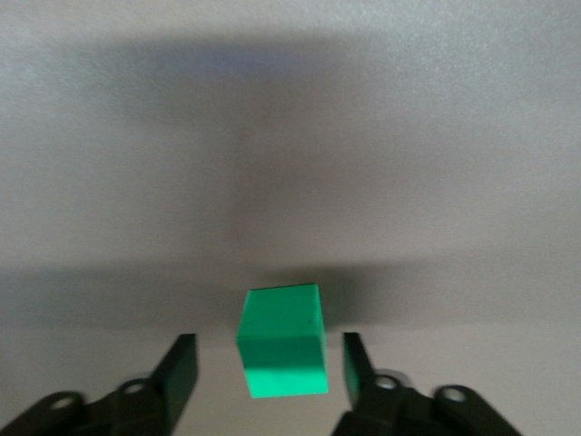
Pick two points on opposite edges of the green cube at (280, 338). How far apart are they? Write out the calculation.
Actual span ≈ 4.8 cm
Opposite edges: (276, 287), (286, 395)
Apparent span = √((286 − 276)² + (395 − 287)²) = 108 px
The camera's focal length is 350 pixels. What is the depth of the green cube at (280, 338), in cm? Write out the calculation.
Depth = focal length × actual span / apparent span = 350 × 4.8 / 108 = 15.6 cm
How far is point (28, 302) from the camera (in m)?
0.19
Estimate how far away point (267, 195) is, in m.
0.16
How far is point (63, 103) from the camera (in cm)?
14.5
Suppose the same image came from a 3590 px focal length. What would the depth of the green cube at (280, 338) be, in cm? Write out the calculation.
Depth = focal length × actual span / apparent span = 3590 × 4.8 / 108 = 159.6 cm
